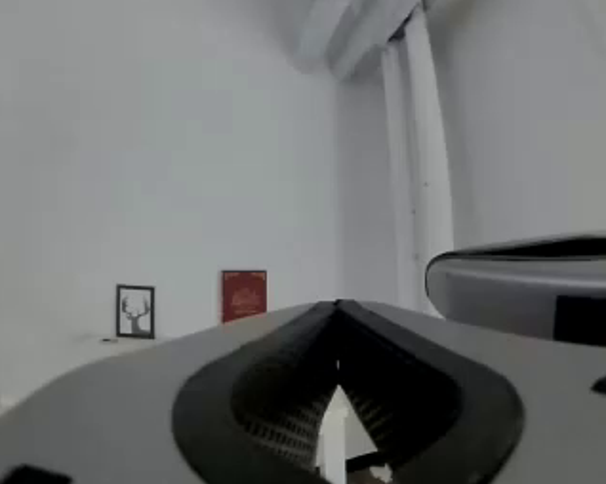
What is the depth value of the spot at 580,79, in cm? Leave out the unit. 46.5
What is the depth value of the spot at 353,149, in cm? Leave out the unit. 131.5
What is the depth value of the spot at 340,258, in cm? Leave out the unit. 129.9
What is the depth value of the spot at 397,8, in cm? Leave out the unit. 74.8
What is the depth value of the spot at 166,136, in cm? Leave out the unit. 111.9
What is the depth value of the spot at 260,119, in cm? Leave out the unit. 121.1
